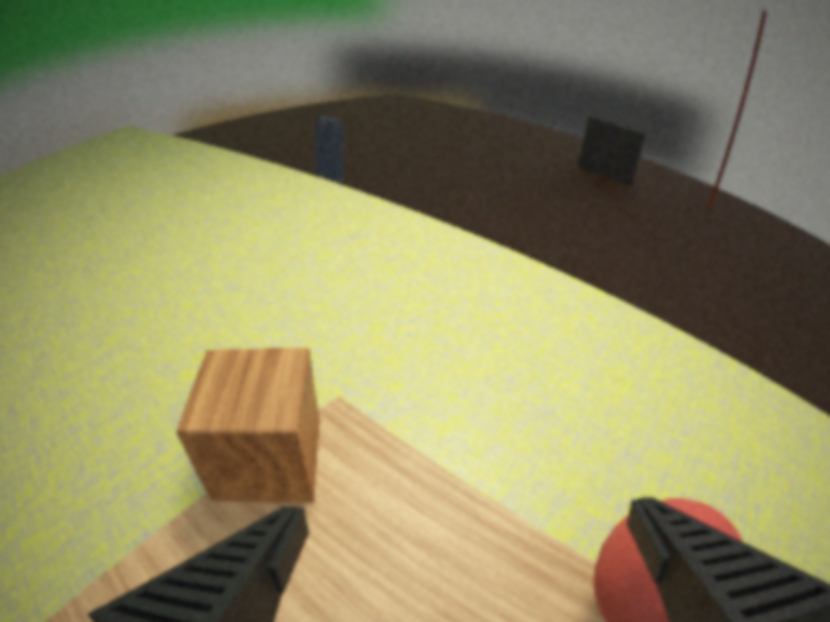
Tell me the along-axis distance from the gripper's tips to the surface at (442, 511).
[1] 0.240 m
[2] 0.025 m
[3] 0.113 m
[4] 0.054 m
[4]

Give me the in-plane correction for aiming the gripper at the cube.
[1] left 0.071 m and up 0.011 m
[2] right 0.071 m and up 0.011 m
[1]

distance gripper fingertips→the surface at (698, 380)?
[1] 0.327 m
[2] 0.507 m
[3] 0.787 m
[4] 0.211 m
[4]

how far forward along the gripper's axis is the cube relative to the finger tips
[1] 0.047 m
[2] 0.022 m
[3] 0.032 m
[3]

Is the gripper pointing at the surface at (442, 511) tightly enough, meaning within 0.02 m?
[1] No
[2] Yes
[1]

If we only count the gripper's forward direction, how far is the surface at (590, 333) from the fingertips?
[1] 0.101 m
[2] 0.181 m
[2]

Are the gripper and the surface at (590, 333) aligned to within 0.04 m?
[1] No
[2] Yes
[1]

